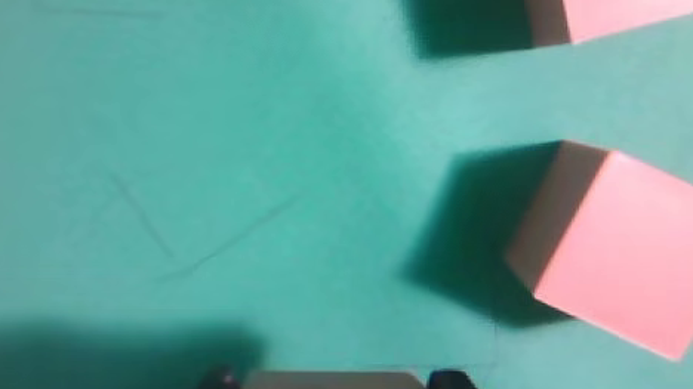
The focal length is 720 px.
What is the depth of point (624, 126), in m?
0.16
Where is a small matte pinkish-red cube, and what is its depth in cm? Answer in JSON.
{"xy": [625, 247], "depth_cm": 13.2}
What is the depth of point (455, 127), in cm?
15.9
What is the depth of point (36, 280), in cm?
16.8
